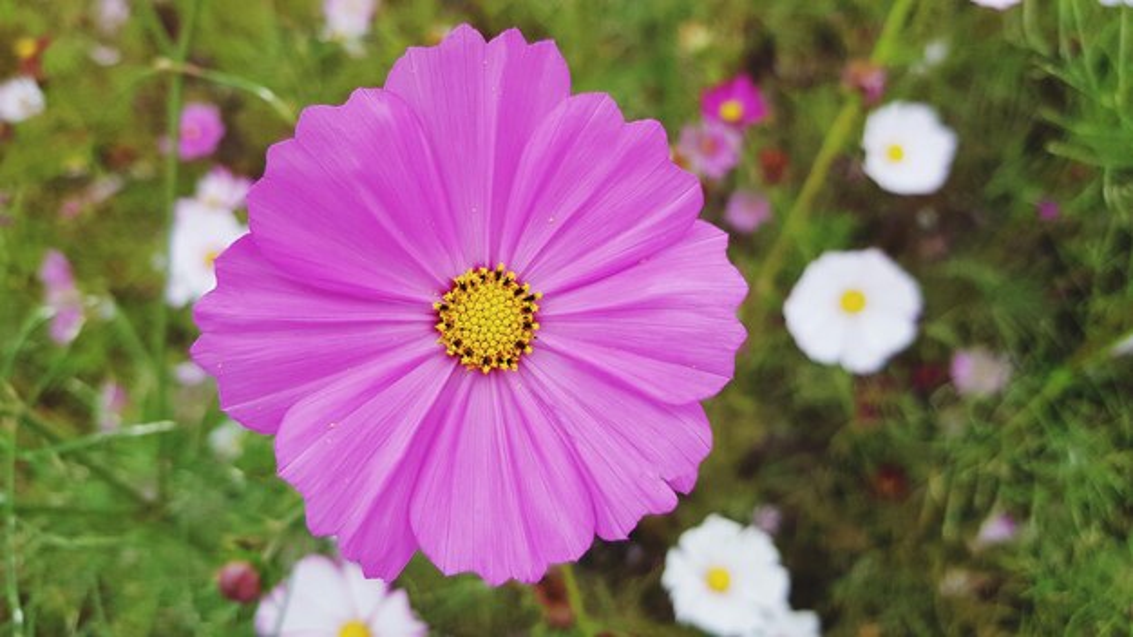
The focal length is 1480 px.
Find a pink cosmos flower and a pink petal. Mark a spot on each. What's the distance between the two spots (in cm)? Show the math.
Pink cosmos flower: at (475, 313), depth ≈ 21.5 cm
Pink petal: at (480, 120), depth ≈ 19.9 cm
Difference across the image ≈ 2.6 cm
Depth difference = 21.5 − 19.9 = 1.6 cm
Total distance = √(difference across the image² + depth difference²) = √(2.6² + 1.6²) = 3.1 cm
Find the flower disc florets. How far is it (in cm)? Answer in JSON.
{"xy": [487, 319], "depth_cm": 21.4}
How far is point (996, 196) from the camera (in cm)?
31.3
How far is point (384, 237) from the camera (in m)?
0.206
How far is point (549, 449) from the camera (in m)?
0.206
